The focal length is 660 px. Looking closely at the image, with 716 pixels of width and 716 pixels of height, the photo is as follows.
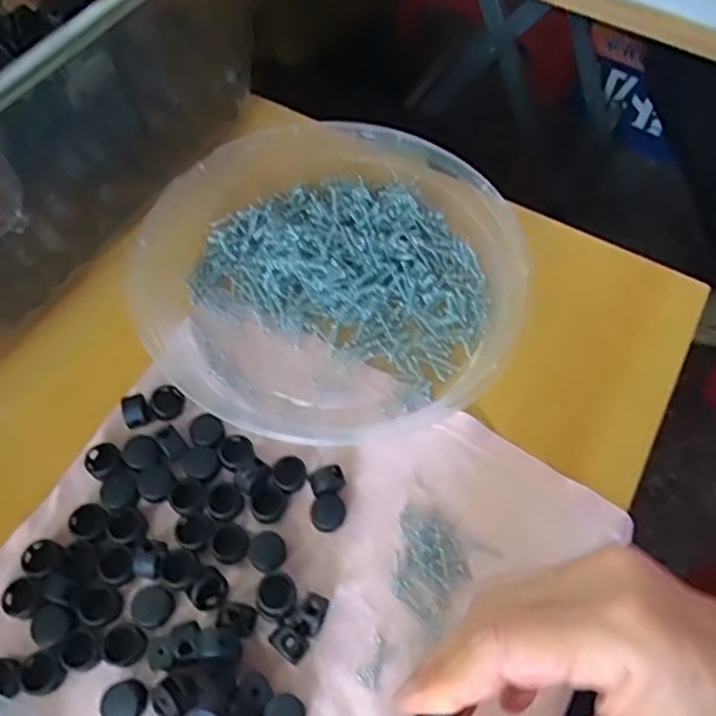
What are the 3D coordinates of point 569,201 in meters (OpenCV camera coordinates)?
(0.411, -0.304, 1.280)

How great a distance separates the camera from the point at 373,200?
38.6cm

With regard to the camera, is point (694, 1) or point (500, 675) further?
point (694, 1)

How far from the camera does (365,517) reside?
1.037 feet

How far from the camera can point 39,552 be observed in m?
0.300

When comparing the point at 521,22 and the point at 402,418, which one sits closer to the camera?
the point at 402,418

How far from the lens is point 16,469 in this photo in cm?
32.9

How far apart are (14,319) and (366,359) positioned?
188 mm

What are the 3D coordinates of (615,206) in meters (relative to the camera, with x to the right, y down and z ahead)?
(0.497, -0.292, 1.273)

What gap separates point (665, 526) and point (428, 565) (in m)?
0.682

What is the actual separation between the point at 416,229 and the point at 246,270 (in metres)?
0.101

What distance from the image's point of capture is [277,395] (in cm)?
34.4

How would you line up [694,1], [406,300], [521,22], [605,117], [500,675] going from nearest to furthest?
[500,675], [406,300], [694,1], [521,22], [605,117]

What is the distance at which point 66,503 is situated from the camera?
31.3cm

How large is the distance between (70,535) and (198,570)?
6.3 cm

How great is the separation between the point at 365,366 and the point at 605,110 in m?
1.027

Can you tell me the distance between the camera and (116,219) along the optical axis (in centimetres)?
37.5

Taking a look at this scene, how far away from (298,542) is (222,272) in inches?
6.26

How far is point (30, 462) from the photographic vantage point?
33.1cm

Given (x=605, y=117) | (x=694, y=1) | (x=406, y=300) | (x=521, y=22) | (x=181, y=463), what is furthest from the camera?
(x=605, y=117)

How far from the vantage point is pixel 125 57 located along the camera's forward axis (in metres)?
0.340

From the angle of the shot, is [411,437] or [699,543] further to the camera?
[699,543]

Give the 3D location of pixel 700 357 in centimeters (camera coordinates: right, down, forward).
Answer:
(50.1, -0.1, 96.3)
